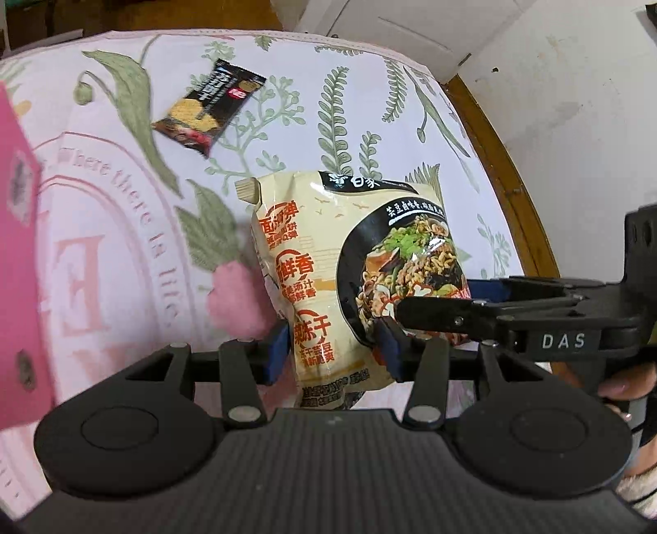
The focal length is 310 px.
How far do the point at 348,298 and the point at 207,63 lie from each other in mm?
308

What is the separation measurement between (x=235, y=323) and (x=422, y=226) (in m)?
0.144

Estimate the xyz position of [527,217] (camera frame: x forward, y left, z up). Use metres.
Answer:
(1.319, -0.991, 0.178)

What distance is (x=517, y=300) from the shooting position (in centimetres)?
19.6

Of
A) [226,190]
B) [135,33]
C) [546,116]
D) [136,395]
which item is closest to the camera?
[136,395]

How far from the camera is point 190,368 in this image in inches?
3.42

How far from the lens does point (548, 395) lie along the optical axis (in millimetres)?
56

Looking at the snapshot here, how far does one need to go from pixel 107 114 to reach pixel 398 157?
0.320 metres

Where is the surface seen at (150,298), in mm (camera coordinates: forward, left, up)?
(187, 127, -32)

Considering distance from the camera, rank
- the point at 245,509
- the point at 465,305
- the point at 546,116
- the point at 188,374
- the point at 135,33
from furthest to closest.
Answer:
the point at 546,116
the point at 135,33
the point at 465,305
the point at 188,374
the point at 245,509

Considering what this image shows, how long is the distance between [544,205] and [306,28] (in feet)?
4.493

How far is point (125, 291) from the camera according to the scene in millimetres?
180

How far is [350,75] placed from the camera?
37.0cm

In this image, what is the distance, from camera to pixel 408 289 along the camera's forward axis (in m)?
0.172

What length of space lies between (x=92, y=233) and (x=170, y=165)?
0.085 m

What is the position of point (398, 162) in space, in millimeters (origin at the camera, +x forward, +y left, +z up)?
(340, -77, 105)

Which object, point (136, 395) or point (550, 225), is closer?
point (136, 395)

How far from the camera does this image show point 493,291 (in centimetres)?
20.4

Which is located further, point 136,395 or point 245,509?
point 136,395

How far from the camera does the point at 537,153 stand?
1.213m

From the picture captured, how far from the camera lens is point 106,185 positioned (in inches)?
7.64

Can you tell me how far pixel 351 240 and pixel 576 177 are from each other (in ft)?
4.843

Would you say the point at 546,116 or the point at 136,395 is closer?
the point at 136,395
